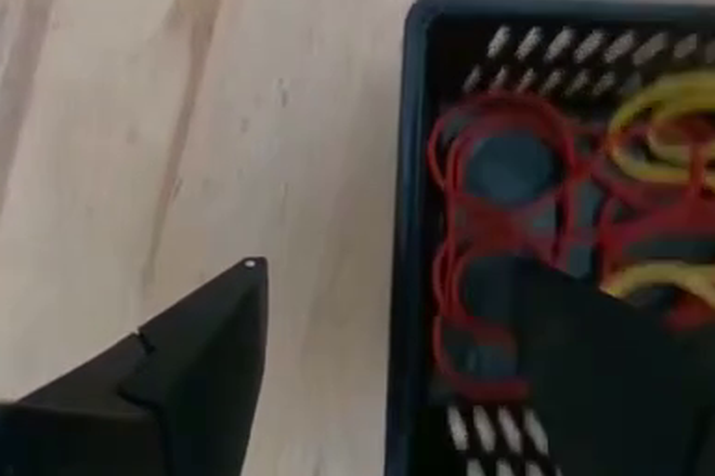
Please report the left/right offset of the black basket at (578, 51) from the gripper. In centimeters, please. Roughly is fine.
Right: 5 cm.
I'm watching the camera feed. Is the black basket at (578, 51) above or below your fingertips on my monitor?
Above.
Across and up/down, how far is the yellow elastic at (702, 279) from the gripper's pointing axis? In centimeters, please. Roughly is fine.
Right: 9 cm, down: 3 cm.
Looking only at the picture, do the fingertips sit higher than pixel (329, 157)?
No.
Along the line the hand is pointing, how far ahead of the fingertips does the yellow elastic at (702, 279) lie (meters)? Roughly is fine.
0.05 m.
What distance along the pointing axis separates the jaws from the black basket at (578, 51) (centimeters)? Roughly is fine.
4 cm.
